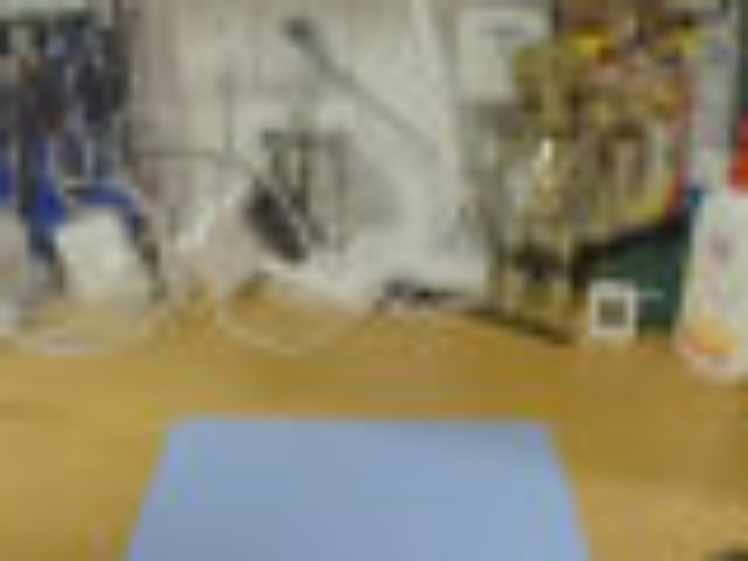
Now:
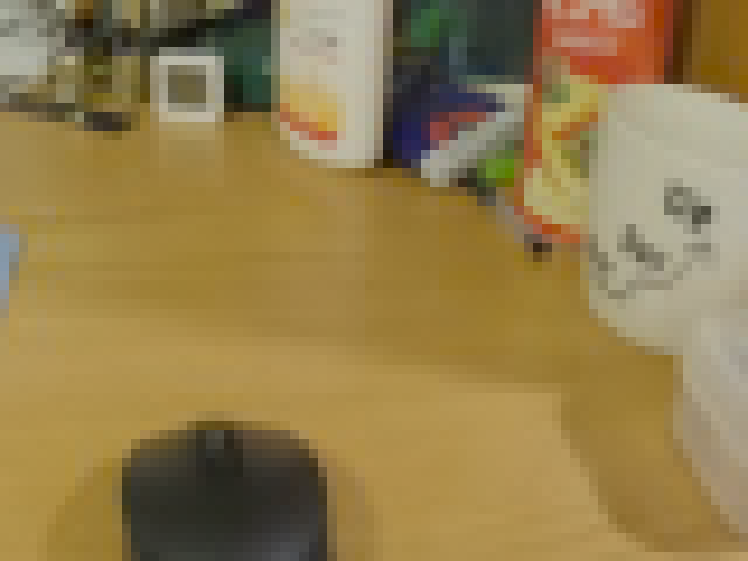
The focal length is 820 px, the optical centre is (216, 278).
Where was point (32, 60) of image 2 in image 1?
[473, 273]
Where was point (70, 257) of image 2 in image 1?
[585, 444]
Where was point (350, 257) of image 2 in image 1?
out of view
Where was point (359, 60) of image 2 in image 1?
out of view
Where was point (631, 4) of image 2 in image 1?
out of view
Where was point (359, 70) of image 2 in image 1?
out of view
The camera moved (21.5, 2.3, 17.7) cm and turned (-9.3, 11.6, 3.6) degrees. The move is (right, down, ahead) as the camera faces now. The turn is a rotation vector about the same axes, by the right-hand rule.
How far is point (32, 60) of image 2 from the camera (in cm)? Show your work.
In image 1: (473, 273)
Lens distortion: too large to triangulate
Estimated depth ≈ 58.2 cm
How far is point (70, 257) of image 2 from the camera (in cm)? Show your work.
In image 1: (585, 444)
Lens distortion: too large to triangulate
Estimated depth ≈ 38.3 cm
